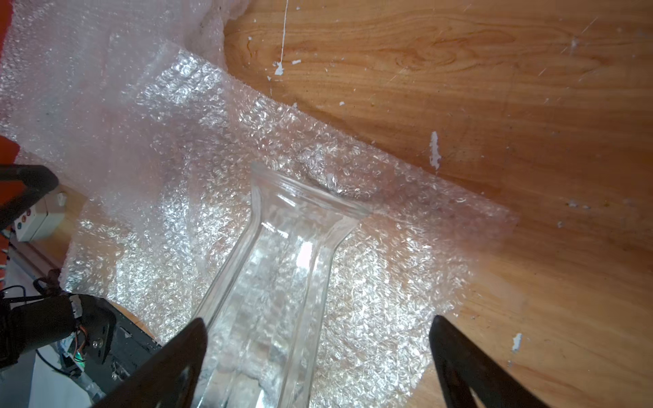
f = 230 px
The vase located at 275,283 appears at a camera distance of 237mm.
The surface at 243,105 appears at a camera distance of 260mm.
The surface at 412,38 appears at a camera distance of 194mm.
The surface at 430,37 appears at a camera distance of 189mm.
